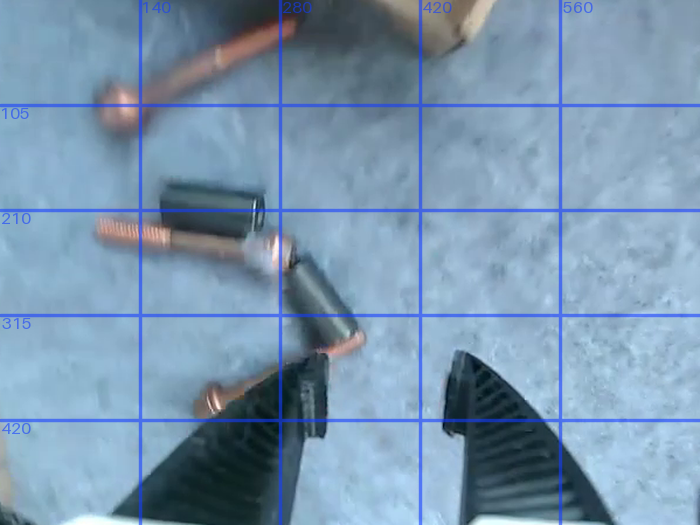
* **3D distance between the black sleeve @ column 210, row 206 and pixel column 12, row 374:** 11.8 cm
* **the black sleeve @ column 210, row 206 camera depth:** 18.7 cm
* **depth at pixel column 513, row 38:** 18.2 cm
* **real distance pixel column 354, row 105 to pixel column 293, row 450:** 12.7 cm
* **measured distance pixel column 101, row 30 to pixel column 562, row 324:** 20.2 cm
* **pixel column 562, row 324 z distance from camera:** 20.9 cm
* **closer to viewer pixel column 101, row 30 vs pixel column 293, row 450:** pixel column 293, row 450
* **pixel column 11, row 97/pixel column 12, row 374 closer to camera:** pixel column 11, row 97
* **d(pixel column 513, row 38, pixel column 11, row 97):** 17.8 cm
